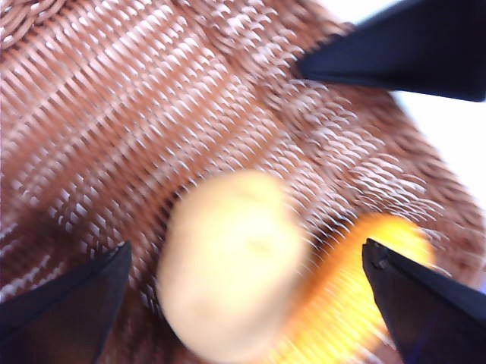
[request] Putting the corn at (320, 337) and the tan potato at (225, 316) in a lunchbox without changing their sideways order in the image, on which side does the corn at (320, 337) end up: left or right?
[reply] right
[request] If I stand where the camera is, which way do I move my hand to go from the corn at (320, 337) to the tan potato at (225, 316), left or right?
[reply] left
